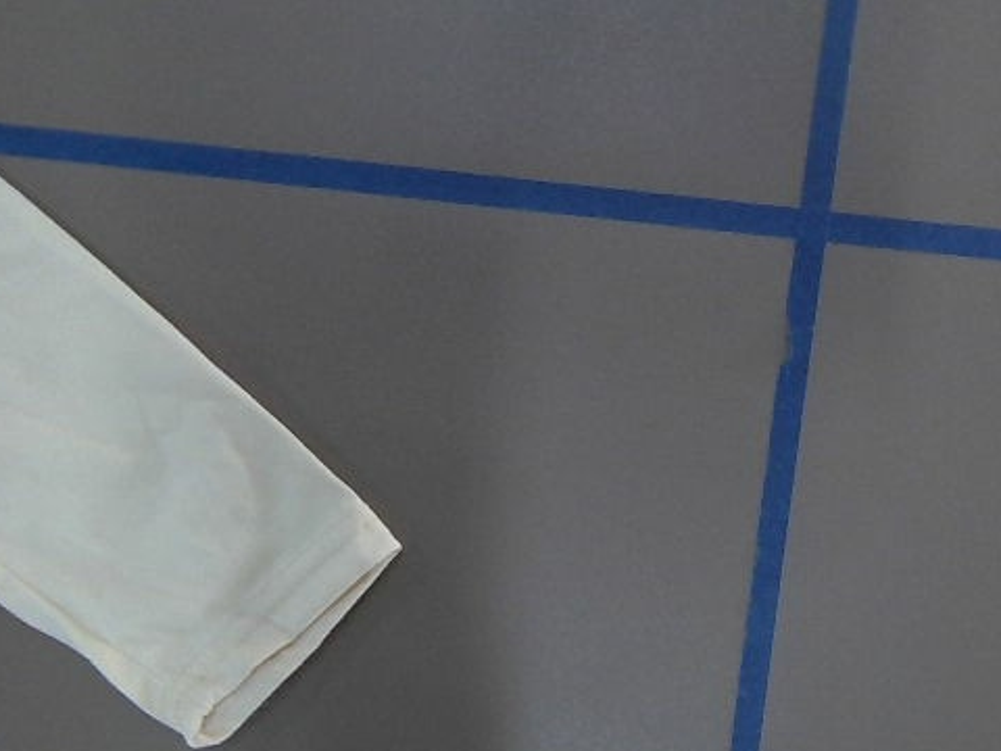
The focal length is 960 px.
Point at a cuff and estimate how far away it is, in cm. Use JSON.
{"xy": [282, 593], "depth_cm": 32.3}
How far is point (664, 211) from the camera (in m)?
0.32
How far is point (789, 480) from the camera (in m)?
0.33
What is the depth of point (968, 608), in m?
0.33
